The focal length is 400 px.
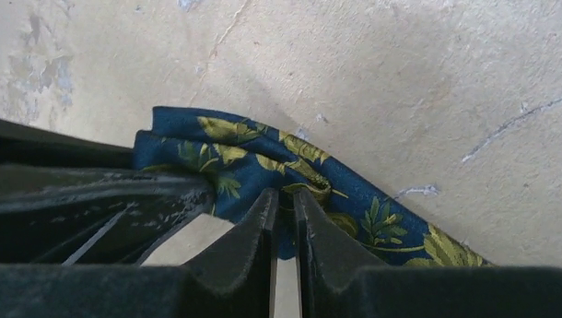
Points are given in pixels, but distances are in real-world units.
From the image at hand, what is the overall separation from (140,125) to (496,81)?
177mm

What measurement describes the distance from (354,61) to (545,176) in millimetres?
69

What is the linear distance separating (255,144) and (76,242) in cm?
6.5

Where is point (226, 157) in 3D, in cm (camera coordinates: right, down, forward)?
(-1.9, -0.1, 14.2)

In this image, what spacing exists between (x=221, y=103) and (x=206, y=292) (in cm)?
14.6

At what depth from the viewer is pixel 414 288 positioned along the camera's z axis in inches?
1.29

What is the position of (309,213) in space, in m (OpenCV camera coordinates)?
(0.008, 0.016, 0.115)

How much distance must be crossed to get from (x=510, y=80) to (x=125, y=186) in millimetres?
117

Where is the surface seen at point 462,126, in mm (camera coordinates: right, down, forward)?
(56, -10, 120)

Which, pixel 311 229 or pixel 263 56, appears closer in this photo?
pixel 311 229

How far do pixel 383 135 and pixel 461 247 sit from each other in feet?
0.143

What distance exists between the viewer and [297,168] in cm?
14.3

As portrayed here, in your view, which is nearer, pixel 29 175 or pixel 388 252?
pixel 29 175

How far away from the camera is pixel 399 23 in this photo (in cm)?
12.7

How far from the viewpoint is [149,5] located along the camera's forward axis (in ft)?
0.662

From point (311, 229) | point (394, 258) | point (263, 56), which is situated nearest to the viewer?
point (311, 229)

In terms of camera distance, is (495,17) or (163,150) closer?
(495,17)

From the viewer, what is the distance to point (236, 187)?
14.7cm

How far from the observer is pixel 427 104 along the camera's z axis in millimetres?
126

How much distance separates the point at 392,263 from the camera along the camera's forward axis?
0.136 metres

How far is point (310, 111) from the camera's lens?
0.502ft

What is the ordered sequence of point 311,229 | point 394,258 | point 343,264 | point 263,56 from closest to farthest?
point 343,264, point 311,229, point 394,258, point 263,56

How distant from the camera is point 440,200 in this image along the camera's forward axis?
128 mm
